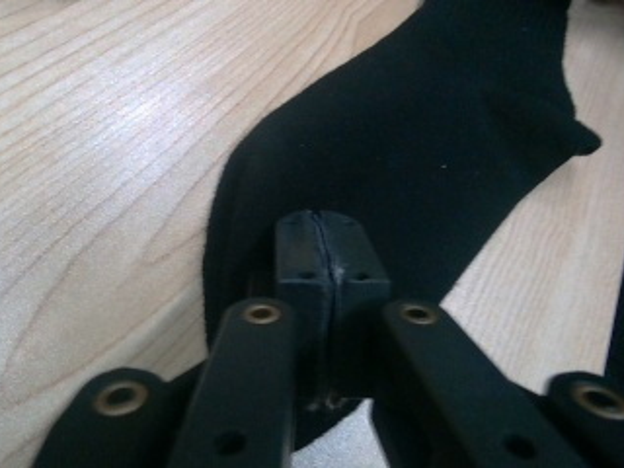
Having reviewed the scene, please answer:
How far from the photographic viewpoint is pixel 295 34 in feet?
0.505

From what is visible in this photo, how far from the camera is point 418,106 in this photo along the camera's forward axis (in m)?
0.152

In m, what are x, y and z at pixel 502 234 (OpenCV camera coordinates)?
(0.064, 0.000, 0.149)

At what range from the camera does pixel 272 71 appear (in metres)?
0.141

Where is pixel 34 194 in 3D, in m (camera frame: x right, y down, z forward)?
(-0.066, -0.009, 0.095)

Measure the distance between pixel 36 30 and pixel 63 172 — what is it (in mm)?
48

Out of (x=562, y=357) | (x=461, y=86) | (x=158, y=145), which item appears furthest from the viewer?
(x=461, y=86)

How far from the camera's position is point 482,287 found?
0.136 meters

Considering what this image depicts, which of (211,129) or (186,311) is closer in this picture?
(186,311)

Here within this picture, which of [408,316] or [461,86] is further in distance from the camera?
[461,86]

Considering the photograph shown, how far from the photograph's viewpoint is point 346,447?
8.9 cm

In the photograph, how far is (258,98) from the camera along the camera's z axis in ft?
0.439

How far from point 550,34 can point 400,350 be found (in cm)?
22.2

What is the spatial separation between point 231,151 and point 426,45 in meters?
0.104

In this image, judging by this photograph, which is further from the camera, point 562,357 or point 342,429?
point 562,357

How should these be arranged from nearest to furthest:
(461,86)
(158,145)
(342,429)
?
(342,429), (158,145), (461,86)

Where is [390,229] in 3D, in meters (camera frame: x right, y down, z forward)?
(0.021, -0.001, 0.116)

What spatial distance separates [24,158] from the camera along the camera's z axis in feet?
0.318

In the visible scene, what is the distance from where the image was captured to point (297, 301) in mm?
76

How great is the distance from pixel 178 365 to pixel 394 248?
0.061 metres

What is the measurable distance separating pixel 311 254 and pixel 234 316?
2.2cm

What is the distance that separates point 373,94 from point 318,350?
3.85 inches

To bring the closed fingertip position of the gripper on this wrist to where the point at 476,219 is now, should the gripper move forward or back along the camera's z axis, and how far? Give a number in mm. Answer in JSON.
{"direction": "forward", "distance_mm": 28}

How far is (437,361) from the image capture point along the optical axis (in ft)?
0.203

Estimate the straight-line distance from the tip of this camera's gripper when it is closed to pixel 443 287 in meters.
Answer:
0.036

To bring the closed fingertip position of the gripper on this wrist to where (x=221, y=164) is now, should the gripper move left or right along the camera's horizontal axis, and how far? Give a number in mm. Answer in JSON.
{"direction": "left", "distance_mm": 24}

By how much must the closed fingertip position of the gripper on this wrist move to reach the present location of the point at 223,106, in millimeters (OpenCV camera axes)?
(-27, -47, 13)
